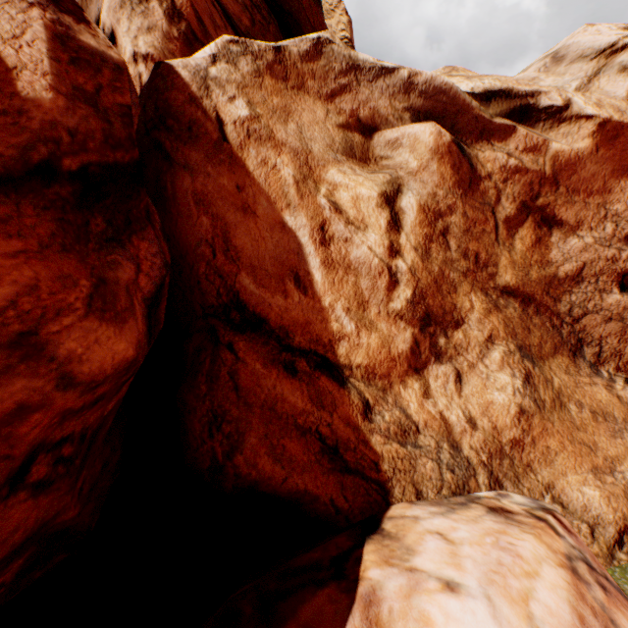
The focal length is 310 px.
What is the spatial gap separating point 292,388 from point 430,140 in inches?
208

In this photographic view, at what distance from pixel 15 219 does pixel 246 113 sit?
447cm

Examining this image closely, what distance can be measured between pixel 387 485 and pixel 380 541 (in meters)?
1.09

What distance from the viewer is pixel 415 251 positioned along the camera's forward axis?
601 cm

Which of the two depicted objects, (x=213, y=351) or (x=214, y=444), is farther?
(x=213, y=351)

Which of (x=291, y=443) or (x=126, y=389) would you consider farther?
(x=291, y=443)

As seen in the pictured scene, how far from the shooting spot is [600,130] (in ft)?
20.5

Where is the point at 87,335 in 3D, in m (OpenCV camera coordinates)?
(-1.76, 0.16, 2.44)

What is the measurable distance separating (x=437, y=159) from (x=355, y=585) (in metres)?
6.87

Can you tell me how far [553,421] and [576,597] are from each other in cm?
332

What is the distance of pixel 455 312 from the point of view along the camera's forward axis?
630cm

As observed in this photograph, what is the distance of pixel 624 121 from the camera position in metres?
6.19

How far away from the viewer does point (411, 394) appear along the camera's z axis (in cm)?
598

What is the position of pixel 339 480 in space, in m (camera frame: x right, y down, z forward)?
(0.40, 2.68, 5.06)

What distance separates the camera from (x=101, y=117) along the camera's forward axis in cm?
279

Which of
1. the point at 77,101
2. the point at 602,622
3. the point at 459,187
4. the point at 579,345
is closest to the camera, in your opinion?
the point at 77,101

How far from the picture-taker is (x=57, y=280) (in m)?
2.24

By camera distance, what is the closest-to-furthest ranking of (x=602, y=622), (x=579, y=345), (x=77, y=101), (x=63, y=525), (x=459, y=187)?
1. (x=77, y=101)
2. (x=63, y=525)
3. (x=602, y=622)
4. (x=459, y=187)
5. (x=579, y=345)

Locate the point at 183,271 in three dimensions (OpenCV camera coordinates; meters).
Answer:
(-2.30, -0.76, 5.55)

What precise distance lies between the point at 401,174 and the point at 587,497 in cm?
731

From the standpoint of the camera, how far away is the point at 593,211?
673 centimetres

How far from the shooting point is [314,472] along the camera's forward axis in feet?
16.1

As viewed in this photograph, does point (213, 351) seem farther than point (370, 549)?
Yes
